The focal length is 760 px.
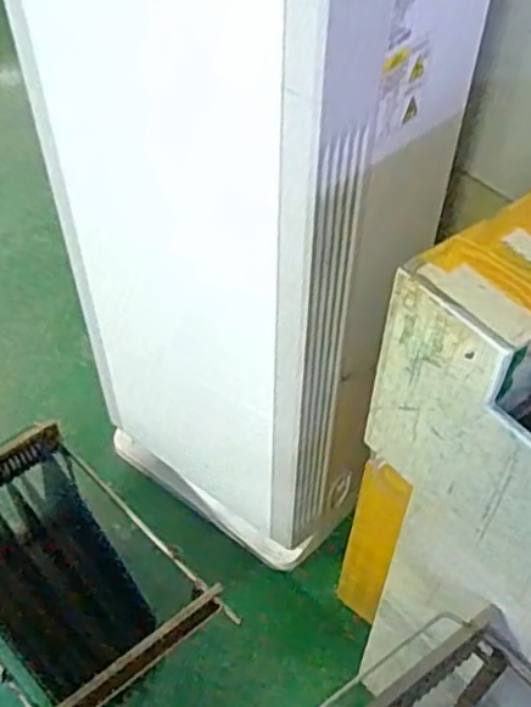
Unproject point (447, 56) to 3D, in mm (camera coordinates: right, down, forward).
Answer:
(244, -379, 1112)

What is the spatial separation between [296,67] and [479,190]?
58.7 cm

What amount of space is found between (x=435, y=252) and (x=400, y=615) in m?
0.597

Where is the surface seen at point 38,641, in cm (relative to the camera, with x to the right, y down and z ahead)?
(-50.4, 63.6, 160.7)

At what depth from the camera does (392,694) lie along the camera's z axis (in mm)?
799

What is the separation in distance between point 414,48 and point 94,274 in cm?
77.5

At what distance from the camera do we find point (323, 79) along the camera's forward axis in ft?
3.038

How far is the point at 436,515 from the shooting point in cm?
88.5

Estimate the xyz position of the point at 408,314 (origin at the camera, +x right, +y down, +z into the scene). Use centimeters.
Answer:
(14.2, -3.4, 77.1)

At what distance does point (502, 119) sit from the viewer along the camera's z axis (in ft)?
4.385

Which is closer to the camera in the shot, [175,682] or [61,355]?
[175,682]

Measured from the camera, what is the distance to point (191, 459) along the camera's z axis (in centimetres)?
178.4

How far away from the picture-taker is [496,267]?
29.88 inches

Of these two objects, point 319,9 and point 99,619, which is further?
point 99,619

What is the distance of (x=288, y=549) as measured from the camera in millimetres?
1701

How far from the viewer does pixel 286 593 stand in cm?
165.8

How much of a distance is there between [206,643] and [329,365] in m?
0.712

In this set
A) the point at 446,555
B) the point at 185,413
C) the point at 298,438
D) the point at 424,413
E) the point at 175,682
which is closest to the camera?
the point at 424,413

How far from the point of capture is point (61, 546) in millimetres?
1679

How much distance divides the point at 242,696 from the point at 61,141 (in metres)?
1.100

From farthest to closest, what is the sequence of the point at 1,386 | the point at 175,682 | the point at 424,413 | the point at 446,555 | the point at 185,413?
the point at 1,386
the point at 185,413
the point at 175,682
the point at 446,555
the point at 424,413

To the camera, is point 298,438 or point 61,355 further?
point 61,355

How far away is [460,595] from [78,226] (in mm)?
967
